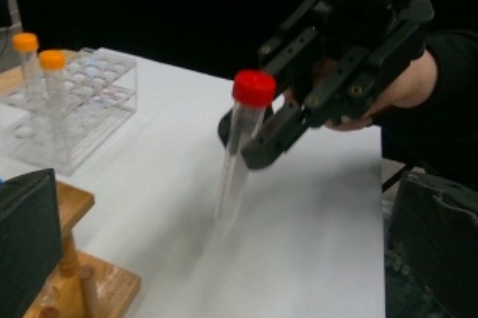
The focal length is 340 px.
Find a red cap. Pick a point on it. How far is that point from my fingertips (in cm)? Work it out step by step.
Where the fingertips would meet: pixel (220, 193), depth ≈ 11.4 cm
Red cap: pixel (253, 93), depth ≈ 16.7 cm
Forward = object depth − fingertip depth = 16.7 − 11.4 = 5.3 cm
Right of the fingertips ≈ 2.1 cm
Down from the fingertips ≈ -4.5 cm
Distance = √(forward² + right² + down²) = √(5.3² + 2.1² + (-4.5)²) = 7.3 cm
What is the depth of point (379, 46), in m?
0.189
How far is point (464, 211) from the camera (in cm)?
6.6
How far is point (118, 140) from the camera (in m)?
0.414
